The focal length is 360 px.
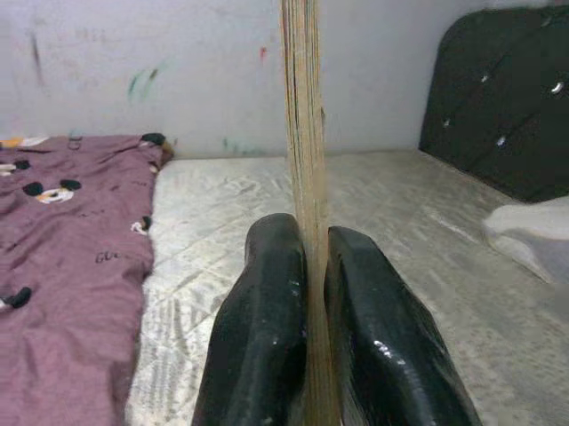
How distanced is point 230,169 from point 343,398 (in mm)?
1258

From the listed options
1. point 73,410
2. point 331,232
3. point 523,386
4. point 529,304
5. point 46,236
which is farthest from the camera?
point 46,236

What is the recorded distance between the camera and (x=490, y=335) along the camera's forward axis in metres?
0.628

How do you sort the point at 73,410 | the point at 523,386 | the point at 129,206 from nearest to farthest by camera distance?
1. the point at 73,410
2. the point at 523,386
3. the point at 129,206

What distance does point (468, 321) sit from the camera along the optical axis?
0.655m

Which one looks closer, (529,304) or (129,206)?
(529,304)

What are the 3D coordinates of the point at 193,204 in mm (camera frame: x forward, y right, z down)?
(1030, -267, -21)

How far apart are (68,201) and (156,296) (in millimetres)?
472

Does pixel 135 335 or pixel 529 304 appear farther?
pixel 529 304

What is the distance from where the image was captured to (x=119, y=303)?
0.628 m

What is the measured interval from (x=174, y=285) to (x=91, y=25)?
94.2cm

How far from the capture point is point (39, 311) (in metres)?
0.609

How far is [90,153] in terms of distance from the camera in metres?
1.201

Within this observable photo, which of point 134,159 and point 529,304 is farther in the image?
point 134,159

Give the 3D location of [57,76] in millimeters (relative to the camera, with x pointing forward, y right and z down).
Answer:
(1172, -748, -441)

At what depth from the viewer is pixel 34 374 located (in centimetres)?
49.1

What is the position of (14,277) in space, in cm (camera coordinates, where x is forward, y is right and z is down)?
(69.1, -52.3, 12.6)

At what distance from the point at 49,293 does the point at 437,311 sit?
28.12 inches

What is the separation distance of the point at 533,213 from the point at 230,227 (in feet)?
2.372

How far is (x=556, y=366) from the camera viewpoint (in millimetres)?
576

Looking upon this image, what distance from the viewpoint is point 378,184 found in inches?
48.55

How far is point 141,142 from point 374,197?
2.675 ft

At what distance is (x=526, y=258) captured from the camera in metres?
0.804
